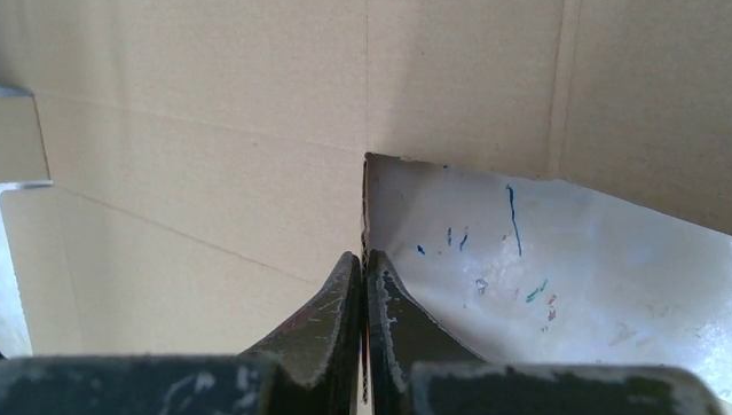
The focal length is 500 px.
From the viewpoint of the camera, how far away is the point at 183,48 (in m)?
0.221

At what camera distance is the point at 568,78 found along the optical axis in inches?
5.13

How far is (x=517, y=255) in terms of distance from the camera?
16.7cm

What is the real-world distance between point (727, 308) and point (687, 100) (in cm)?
6.4

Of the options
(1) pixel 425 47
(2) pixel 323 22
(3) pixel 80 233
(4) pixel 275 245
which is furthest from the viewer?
(3) pixel 80 233

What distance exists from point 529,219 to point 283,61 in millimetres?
108

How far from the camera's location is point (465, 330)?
0.612ft

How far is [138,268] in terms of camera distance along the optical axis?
29.6 centimetres

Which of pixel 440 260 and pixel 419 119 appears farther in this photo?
pixel 440 260

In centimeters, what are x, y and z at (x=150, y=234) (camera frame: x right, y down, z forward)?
(-11.9, 1.5, 27.7)

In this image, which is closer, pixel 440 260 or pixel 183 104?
pixel 440 260

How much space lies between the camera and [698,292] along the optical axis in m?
0.140

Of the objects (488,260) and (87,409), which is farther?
(488,260)

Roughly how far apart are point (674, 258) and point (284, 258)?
15.1 cm

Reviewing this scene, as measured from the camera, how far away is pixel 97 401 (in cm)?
3.2

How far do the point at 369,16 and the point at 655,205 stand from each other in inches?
4.05

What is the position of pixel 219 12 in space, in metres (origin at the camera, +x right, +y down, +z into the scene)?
(-0.060, -0.080, 0.202)

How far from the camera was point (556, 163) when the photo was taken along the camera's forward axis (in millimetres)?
140

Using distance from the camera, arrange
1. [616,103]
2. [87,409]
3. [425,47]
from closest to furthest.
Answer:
[87,409]
[616,103]
[425,47]

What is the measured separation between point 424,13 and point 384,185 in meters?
0.065

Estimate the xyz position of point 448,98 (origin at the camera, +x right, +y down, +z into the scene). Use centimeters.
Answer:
(2.6, -3.4, 15.2)

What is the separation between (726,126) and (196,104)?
0.200 metres

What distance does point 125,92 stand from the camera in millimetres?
255
